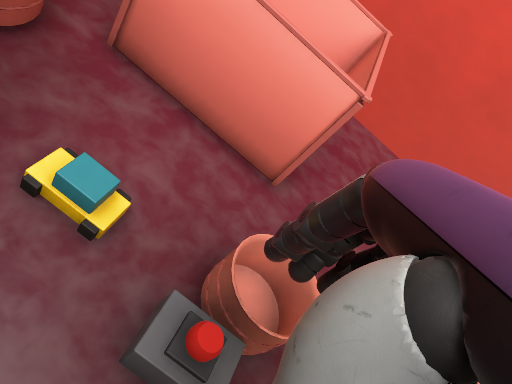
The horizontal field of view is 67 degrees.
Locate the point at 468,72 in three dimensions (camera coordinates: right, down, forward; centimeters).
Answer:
(70.1, -39.4, 127.6)

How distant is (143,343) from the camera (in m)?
0.362

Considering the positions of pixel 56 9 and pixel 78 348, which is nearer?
pixel 78 348

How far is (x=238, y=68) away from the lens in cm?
57.3

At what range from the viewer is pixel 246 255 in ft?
1.647

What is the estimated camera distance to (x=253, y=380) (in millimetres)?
454

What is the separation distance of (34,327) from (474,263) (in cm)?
38.0

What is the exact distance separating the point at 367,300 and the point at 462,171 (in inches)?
60.85

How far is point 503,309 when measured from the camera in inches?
3.70

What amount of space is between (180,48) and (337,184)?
0.404 metres

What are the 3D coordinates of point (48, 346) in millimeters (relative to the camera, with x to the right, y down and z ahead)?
(-191, 142, 357)

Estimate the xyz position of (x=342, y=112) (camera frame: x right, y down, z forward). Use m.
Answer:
(0.124, -0.114, 0.557)

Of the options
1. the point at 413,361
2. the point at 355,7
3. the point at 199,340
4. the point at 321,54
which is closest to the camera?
the point at 413,361

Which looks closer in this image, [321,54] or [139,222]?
[139,222]

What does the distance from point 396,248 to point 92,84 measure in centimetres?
53.2

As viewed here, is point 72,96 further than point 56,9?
No

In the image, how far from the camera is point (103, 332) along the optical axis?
0.390 m

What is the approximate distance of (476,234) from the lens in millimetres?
116

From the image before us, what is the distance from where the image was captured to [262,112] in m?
0.601

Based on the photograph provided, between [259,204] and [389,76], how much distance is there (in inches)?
38.47

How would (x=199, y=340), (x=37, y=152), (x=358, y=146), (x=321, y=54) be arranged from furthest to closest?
(x=358, y=146) → (x=321, y=54) → (x=37, y=152) → (x=199, y=340)

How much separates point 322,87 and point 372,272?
0.453 m

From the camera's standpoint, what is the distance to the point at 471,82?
1.290m
